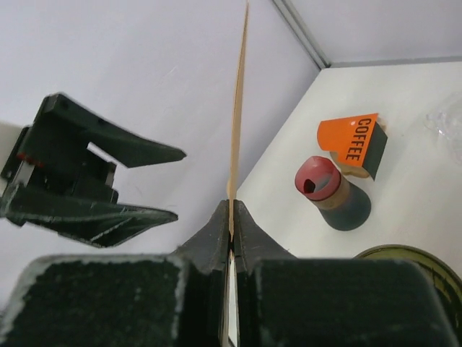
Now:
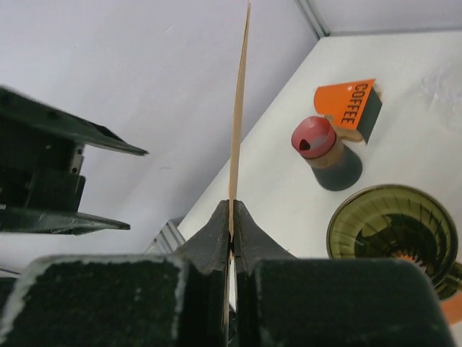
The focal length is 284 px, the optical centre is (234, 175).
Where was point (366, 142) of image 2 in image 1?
[373, 178]
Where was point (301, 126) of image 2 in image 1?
[304, 166]
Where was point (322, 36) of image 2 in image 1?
[323, 67]
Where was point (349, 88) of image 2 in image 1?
[352, 123]
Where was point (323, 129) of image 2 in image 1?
[327, 169]
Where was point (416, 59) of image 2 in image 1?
[420, 91]
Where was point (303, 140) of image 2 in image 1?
[307, 180]
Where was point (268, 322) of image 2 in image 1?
on the gripper
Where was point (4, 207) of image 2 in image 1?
moved
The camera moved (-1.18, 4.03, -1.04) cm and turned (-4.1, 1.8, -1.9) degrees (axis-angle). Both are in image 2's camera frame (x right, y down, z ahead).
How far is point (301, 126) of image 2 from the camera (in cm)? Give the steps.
Match in image 1: (304, 166)
Lens distortion: small
Corrected for the turn = (304, 166) rotated by (4.1, -1.8, 1.9) degrees = (295, 148)
Disparity in y = 148 - 126 = 22 px
Pixels from centre = 148 - 175 = -27 px
Depth = (focal length * move down - pixels from centre * move ahead) / disparity = (284 * 4.03 - (-27) * (-1.04)) / 22 = (1144.52 - 28.08) / 22 = 1116.44 / 22 = 50.7 cm
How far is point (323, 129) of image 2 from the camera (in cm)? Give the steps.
Match in image 1: (327, 169)
Lens distortion: small
Corrected for the turn = (327, 169) rotated by (4.1, -1.8, 1.9) degrees = (318, 152)
Disparity in y = 152 - 129 = 23 px
Pixels from centre = 152 - 175 = -23 px
Depth = (focal length * move down - pixels from centre * move ahead) / disparity = (284 * 4.03 - (-23) * (-1.04)) / 23 = (1144.52 - 23.92) / 23 = 1120.6 / 23 = 48.7 cm
